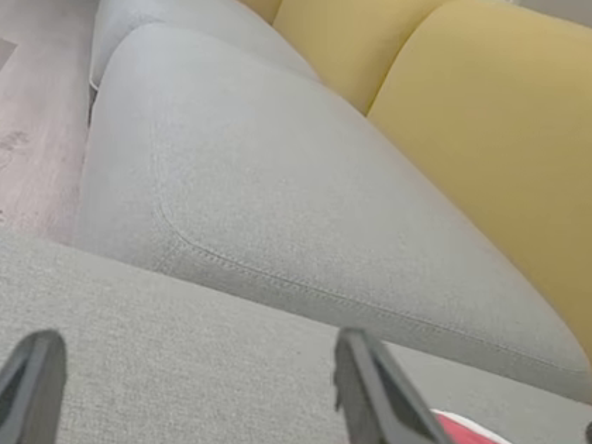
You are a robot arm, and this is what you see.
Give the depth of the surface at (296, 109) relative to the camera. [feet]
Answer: Around 4.0 feet.
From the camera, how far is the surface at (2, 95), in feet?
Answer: Around 5.6 feet.
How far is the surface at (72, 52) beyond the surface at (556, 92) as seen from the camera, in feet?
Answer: Around 4.1 feet.
